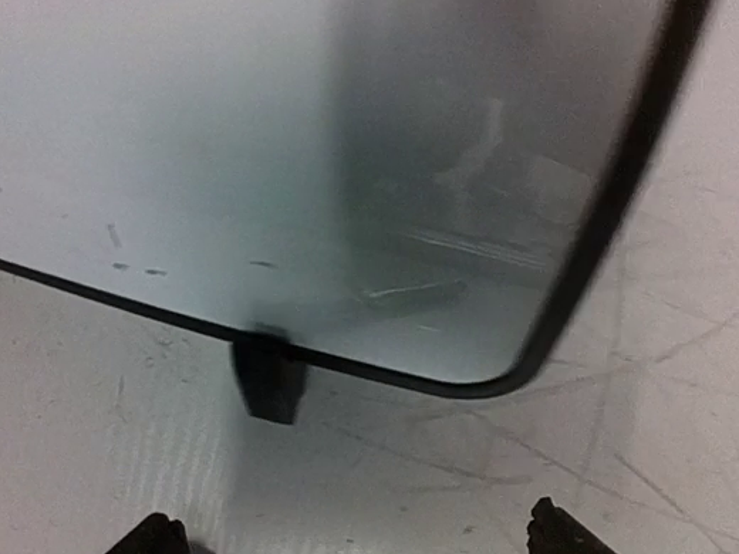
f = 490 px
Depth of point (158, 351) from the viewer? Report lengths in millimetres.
151

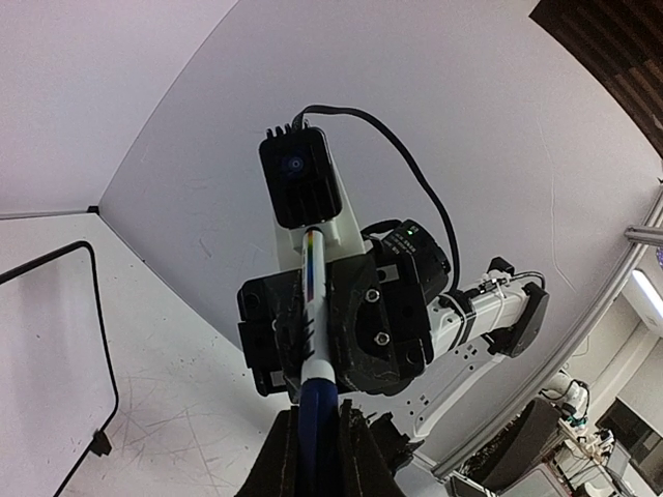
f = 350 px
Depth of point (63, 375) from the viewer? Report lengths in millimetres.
248

